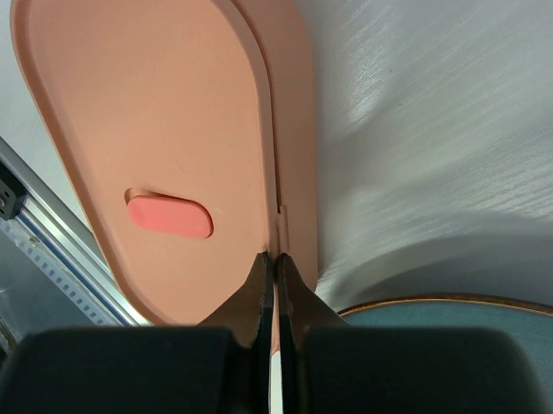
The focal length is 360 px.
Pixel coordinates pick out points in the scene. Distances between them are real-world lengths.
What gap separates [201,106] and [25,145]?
0.24 meters

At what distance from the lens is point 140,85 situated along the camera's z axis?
0.13 metres

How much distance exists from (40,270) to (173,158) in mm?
372

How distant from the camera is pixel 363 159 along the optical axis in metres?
0.16

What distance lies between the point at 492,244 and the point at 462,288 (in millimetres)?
30

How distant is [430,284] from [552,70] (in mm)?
105

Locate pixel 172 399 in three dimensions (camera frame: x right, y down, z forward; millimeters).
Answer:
(-9, 16, 30)

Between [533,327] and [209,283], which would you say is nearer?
[533,327]

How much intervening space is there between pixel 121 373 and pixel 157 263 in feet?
0.55

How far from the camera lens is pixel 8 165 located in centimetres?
31.7

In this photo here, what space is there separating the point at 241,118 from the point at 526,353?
0.15 meters

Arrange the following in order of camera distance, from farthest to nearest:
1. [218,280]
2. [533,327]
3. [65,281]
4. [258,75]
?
[65,281]
[218,280]
[533,327]
[258,75]

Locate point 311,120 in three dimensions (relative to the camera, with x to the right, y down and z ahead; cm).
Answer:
(1.4, -3.5, 14.7)

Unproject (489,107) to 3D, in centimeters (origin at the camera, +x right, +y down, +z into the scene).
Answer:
(7.4, -3.5, 12.4)

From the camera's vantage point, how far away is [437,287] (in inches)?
6.92

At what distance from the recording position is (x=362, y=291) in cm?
20.1

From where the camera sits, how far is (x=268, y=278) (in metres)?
0.11

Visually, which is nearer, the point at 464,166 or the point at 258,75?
the point at 258,75

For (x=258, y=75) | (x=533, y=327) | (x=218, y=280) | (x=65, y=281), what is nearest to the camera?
(x=258, y=75)

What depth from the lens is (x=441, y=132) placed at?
137 millimetres

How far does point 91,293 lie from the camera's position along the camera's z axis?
1.243ft

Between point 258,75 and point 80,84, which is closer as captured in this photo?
point 258,75

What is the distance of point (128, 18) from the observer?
0.11 m
